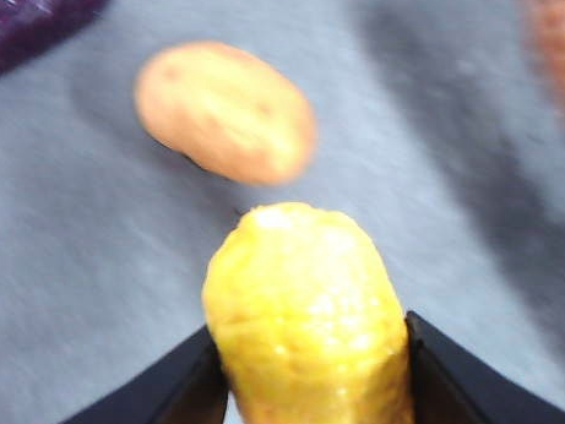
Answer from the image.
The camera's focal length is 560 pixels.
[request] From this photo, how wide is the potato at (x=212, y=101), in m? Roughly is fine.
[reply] 0.06
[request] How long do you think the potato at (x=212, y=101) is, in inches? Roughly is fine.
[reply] 4
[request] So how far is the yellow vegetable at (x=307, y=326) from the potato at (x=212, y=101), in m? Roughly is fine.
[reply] 0.17
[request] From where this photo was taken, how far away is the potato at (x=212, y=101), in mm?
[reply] 262
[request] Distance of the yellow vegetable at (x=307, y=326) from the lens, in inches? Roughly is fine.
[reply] 5
